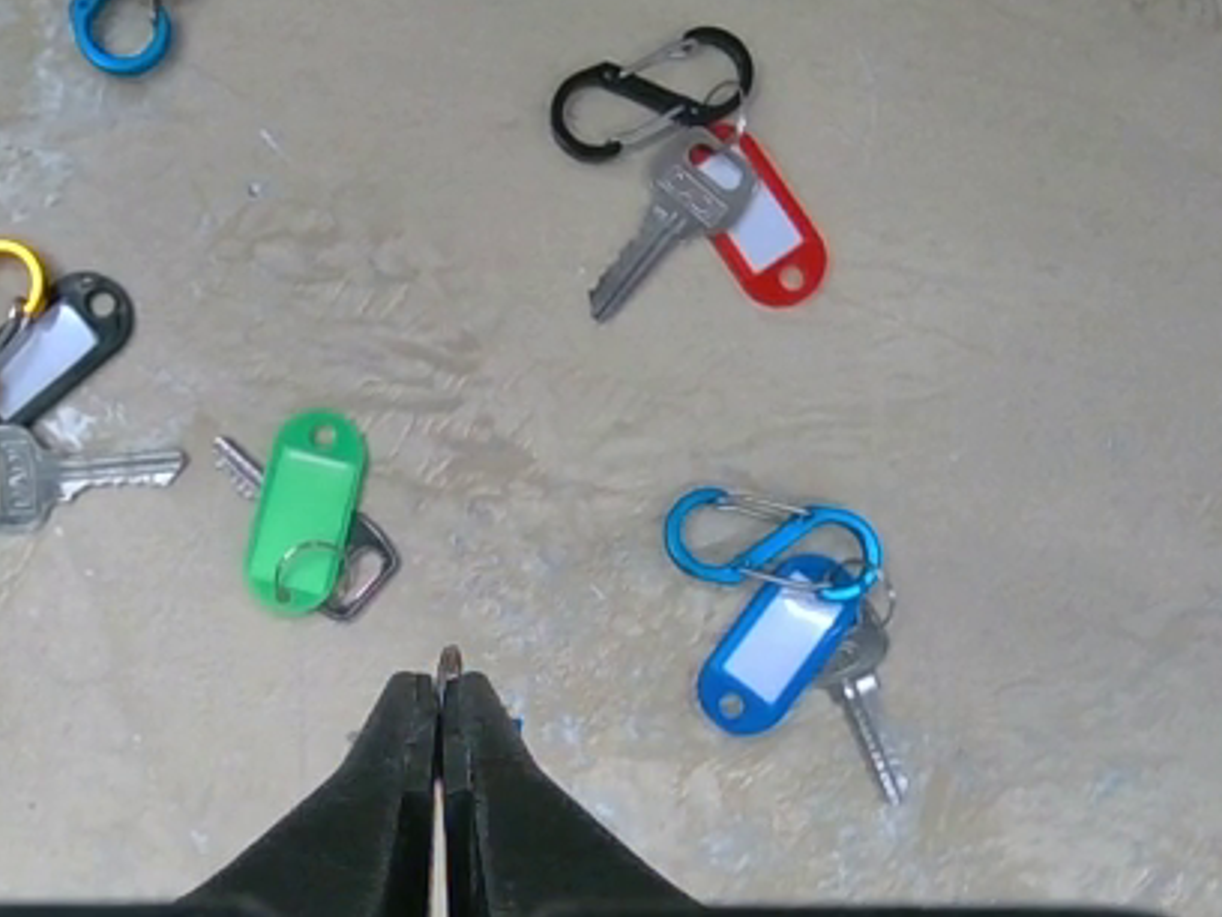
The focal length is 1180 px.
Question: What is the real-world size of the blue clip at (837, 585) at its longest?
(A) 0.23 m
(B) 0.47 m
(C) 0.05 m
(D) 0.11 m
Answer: C

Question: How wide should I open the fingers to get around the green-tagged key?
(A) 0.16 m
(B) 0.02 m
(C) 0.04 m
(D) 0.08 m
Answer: B

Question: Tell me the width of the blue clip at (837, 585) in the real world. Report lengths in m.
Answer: 0.02 m

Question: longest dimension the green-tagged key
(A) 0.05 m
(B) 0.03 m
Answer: A

